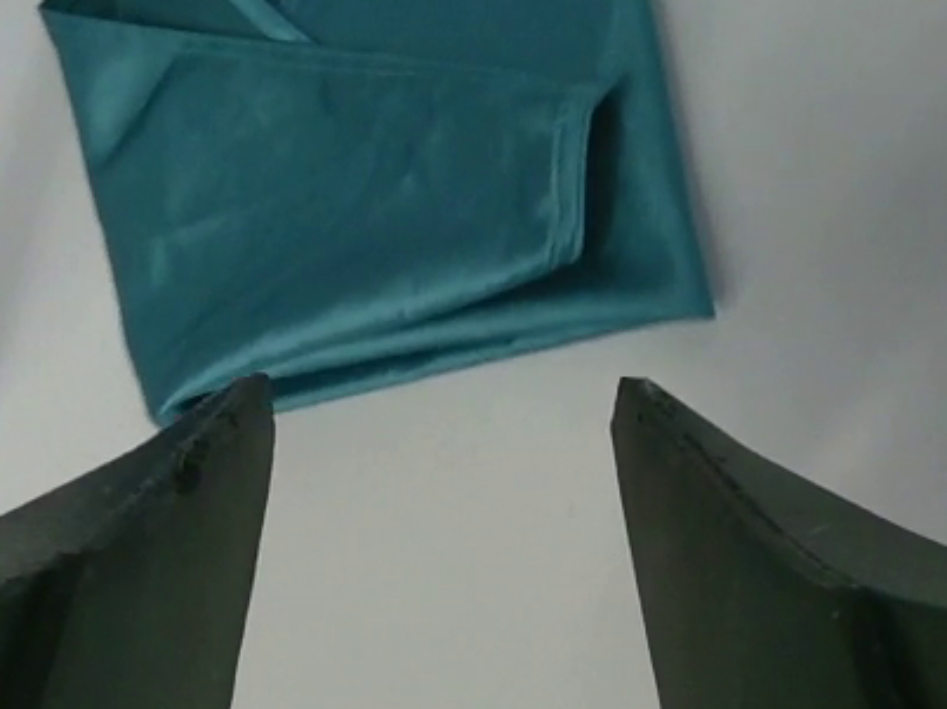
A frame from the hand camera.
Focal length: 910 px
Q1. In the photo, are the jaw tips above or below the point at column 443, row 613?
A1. In the photo, the jaw tips are above the point at column 443, row 613.

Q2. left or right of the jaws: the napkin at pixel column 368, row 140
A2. Easy: left.

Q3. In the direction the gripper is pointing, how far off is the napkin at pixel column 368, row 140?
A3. Estimated 13.4 cm.

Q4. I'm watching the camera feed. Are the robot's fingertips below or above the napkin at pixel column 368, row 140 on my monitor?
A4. The robot's fingertips appear below the napkin at pixel column 368, row 140 in the photo.

